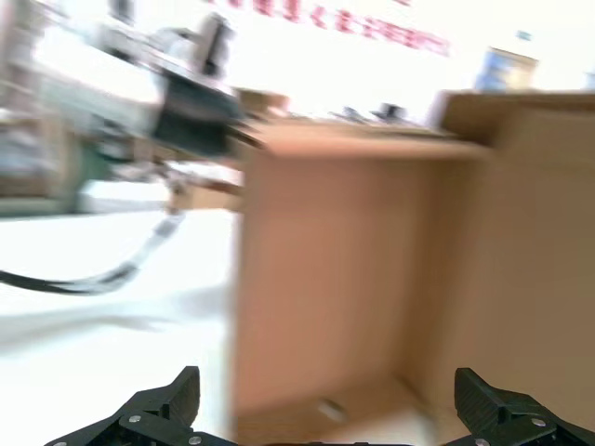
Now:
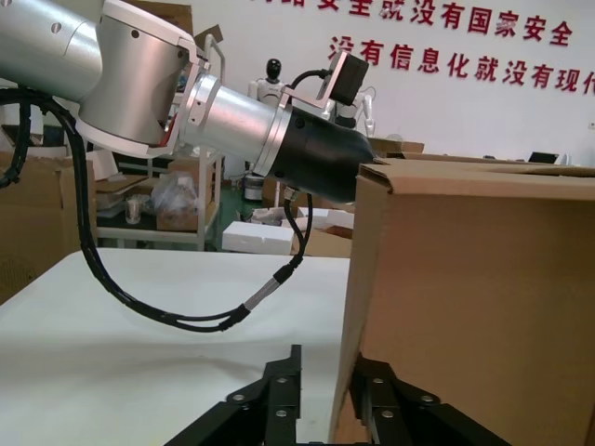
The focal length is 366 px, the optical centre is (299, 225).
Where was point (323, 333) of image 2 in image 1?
[208, 279]
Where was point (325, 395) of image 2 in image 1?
[216, 329]
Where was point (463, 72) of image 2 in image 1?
[322, 23]
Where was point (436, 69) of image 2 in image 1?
[297, 17]
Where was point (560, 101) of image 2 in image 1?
[403, 57]
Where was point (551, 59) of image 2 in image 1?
[396, 17]
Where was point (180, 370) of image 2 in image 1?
[69, 333]
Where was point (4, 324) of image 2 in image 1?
out of view
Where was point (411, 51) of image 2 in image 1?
out of view
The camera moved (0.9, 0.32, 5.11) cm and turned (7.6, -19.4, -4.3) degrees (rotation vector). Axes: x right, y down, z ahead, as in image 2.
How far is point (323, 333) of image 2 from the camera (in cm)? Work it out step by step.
Same point in image 1: (208, 279)
Lens distortion: small
Without the rotation = (208, 279) rotated by (-7.6, 19.4, 4.3) degrees = (328, 326)
Disparity in y = 326 − 333 = -7 px, too small to triangulate
Depth ≈ 51.0 cm
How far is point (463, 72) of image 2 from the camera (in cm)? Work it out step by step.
Same point in image 1: (322, 23)
Lens distortion: small
Without the rotation = (322, 23) rotated by (-7.6, 19.4, 4.3) degrees = (463, 75)
Disparity in y = 75 − 72 = 3 px, too small to triangulate
Depth ≈ 396.6 cm
